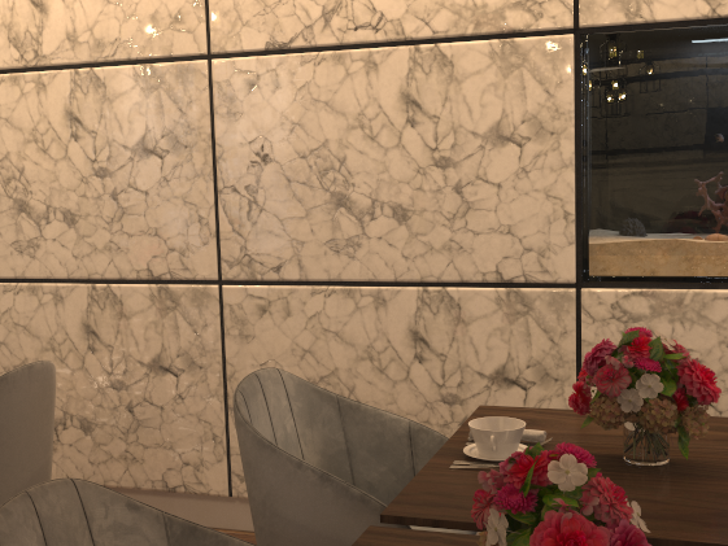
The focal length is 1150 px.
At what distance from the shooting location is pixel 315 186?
3905mm

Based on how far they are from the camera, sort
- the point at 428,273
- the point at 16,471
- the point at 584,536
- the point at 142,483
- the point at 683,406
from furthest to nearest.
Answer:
the point at 142,483
the point at 428,273
the point at 16,471
the point at 683,406
the point at 584,536

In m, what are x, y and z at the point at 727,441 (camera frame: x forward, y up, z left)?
(2.61, -0.38, -0.80)

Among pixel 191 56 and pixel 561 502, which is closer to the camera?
pixel 561 502

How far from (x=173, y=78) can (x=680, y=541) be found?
2.62 m

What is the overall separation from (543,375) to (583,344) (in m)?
0.17

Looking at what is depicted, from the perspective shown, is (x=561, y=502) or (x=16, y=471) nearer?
(x=561, y=502)

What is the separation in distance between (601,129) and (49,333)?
2.15m

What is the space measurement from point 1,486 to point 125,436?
1.35m

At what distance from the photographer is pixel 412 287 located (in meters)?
3.85

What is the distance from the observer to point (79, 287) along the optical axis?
424cm

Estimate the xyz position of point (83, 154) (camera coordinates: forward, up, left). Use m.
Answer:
(4.16, 0.43, 1.03)

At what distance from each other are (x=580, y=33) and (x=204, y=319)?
1.61 metres

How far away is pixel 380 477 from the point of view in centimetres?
292

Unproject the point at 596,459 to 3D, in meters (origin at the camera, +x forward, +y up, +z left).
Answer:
(2.49, -0.40, -0.49)

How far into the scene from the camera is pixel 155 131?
407 cm

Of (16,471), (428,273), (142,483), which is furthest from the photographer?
(142,483)

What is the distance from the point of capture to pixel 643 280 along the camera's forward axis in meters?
3.64

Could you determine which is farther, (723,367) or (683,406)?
(723,367)

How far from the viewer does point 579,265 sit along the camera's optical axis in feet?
12.1

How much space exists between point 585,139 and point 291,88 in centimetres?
99

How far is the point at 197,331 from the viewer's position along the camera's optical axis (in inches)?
162

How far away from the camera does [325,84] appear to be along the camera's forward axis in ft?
12.6
